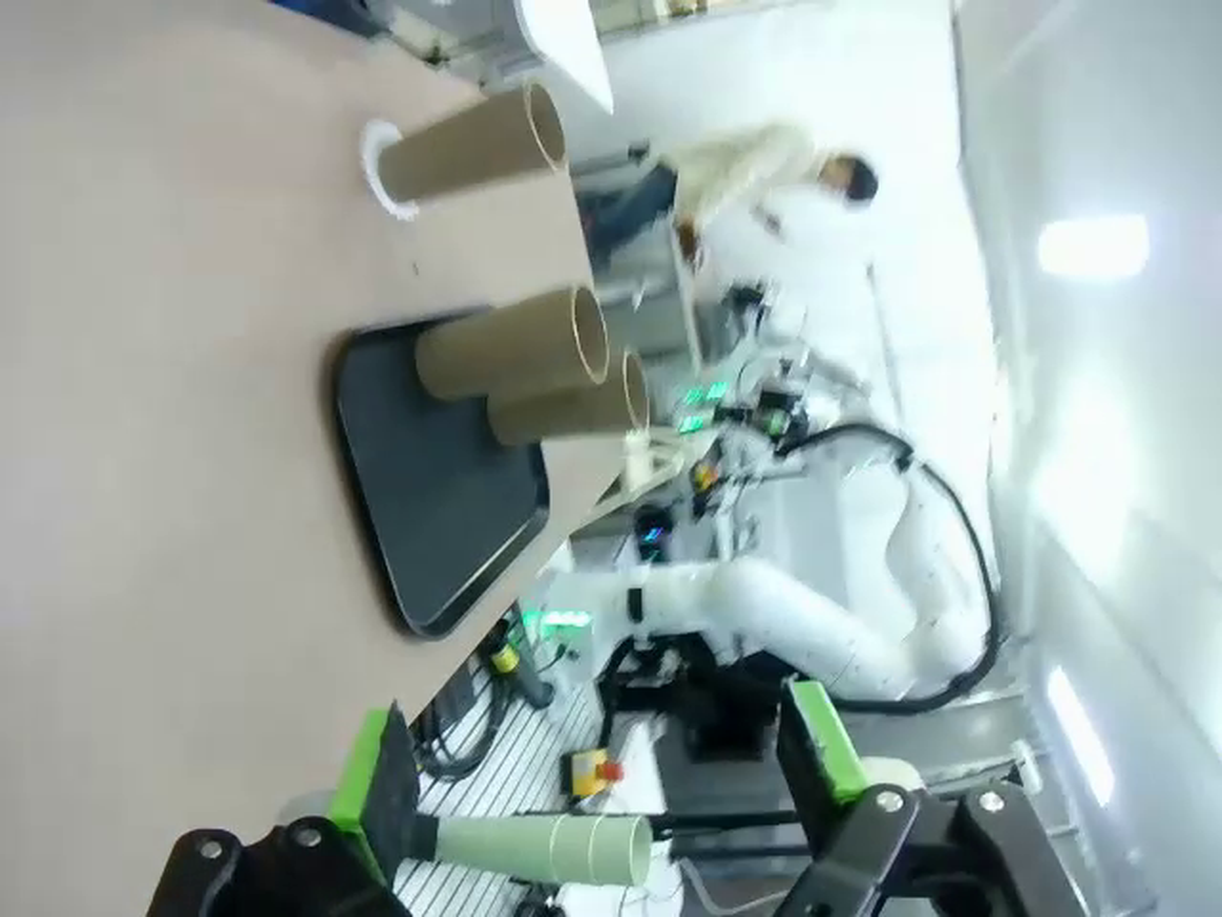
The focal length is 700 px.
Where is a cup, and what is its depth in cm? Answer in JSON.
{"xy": [537, 344], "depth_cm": 54.7}
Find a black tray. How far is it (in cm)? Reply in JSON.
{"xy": [451, 505], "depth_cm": 62.7}
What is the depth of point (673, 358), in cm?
257.0
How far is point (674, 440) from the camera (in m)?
2.303
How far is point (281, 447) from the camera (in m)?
0.428
